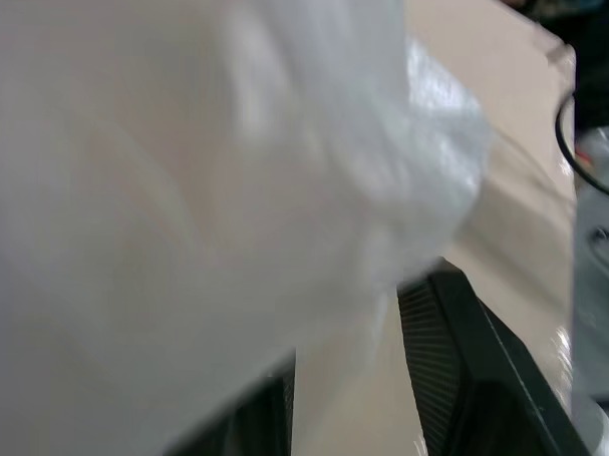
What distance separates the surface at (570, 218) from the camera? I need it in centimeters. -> 28 centimeters
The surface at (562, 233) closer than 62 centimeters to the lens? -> yes
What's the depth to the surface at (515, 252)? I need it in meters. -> 0.24 meters
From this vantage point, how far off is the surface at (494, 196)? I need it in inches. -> 10 inches
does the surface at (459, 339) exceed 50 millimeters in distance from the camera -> yes
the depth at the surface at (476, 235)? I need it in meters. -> 0.24 meters
